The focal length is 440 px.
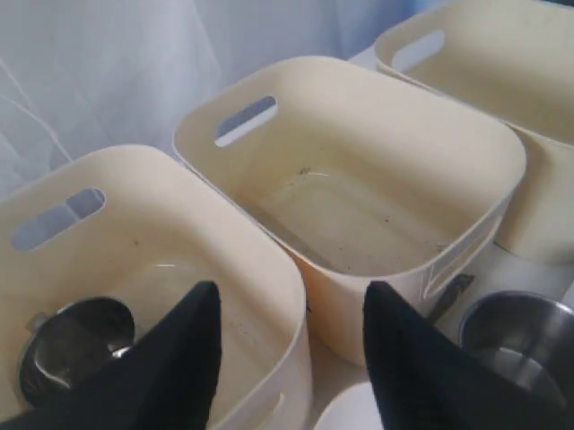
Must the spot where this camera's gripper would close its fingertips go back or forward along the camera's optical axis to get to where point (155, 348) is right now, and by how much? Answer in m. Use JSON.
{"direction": "back", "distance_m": 0.036}

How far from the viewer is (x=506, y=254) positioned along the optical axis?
402 mm

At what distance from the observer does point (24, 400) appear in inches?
11.74

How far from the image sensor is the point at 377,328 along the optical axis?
116 mm

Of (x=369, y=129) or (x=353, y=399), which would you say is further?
(x=369, y=129)

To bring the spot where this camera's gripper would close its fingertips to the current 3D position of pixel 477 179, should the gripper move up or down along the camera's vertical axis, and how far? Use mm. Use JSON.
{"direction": "up", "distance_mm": 44}

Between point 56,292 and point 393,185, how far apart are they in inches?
12.84

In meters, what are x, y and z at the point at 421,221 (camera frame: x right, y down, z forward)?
(0.133, 0.026, 0.434)

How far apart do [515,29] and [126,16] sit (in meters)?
0.421

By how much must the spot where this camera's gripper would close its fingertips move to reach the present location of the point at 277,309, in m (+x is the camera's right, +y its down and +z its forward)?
(-0.008, 0.053, 0.206)

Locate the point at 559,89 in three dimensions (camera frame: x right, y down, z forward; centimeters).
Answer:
(27.5, -10.7, 44.9)

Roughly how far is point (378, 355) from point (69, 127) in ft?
1.700

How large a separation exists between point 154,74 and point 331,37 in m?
0.307

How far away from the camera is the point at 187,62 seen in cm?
57.8

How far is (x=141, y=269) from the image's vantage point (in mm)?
437

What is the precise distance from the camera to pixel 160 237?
42.1 centimetres

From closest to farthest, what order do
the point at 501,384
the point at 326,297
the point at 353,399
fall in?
the point at 501,384 → the point at 326,297 → the point at 353,399

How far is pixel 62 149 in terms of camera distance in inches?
21.24

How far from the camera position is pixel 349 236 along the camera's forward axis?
44.5cm

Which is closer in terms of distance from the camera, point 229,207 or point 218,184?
point 229,207

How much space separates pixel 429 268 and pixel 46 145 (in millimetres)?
469

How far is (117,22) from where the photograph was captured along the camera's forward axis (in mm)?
505

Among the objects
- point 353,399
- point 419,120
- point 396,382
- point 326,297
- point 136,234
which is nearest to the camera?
point 396,382

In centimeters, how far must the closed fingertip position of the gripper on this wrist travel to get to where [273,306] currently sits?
21.7

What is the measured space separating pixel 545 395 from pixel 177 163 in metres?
0.291

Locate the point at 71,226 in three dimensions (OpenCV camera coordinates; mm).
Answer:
(-183, 27, 379)

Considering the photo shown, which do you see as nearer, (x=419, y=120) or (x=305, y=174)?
(x=419, y=120)
